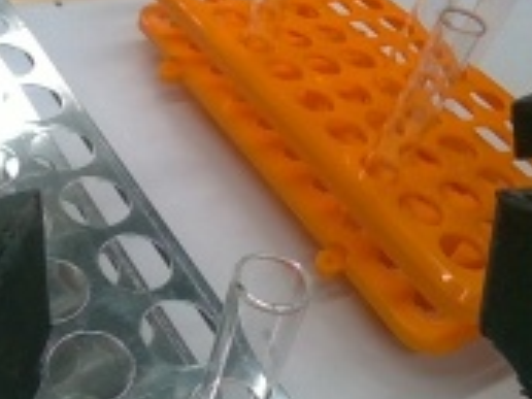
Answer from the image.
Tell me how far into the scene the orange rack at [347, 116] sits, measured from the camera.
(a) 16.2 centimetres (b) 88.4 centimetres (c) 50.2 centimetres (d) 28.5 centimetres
(d) 28.5 centimetres
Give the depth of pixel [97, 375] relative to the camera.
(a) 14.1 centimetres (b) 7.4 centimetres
(a) 14.1 centimetres
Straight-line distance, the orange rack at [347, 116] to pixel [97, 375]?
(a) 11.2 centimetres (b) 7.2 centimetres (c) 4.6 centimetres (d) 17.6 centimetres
(d) 17.6 centimetres
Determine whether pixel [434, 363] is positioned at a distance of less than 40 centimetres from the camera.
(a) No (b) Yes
(b) Yes
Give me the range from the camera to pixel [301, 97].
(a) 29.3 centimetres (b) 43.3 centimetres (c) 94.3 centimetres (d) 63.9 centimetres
(a) 29.3 centimetres
